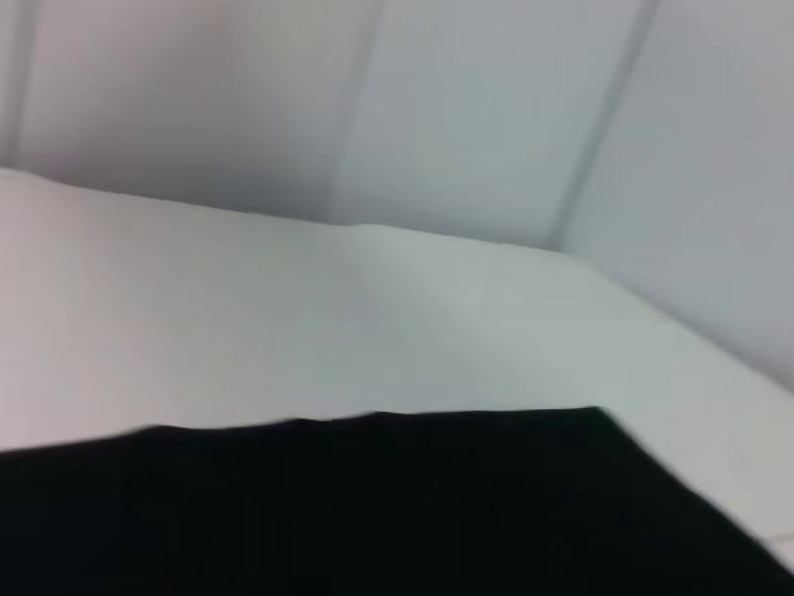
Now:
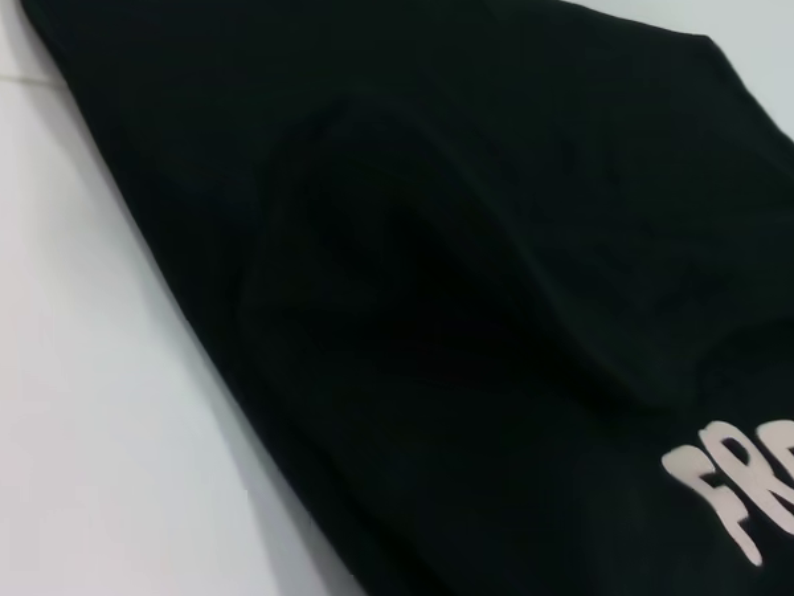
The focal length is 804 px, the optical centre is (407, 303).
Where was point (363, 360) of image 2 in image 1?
out of view
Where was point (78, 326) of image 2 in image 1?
out of view
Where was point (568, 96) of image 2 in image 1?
[481, 525]
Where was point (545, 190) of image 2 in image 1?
out of view
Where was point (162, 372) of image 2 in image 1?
out of view
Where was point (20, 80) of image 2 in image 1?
out of view
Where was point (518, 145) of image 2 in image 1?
out of view
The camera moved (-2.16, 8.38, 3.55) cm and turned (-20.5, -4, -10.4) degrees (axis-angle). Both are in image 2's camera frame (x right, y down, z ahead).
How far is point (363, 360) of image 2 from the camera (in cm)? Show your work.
In image 1: out of view, so can't triangulate
Depth by eye ≈ 27.7 cm
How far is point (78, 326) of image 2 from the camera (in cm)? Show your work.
In image 1: out of view, so can't triangulate
Depth by eye ≈ 23.4 cm
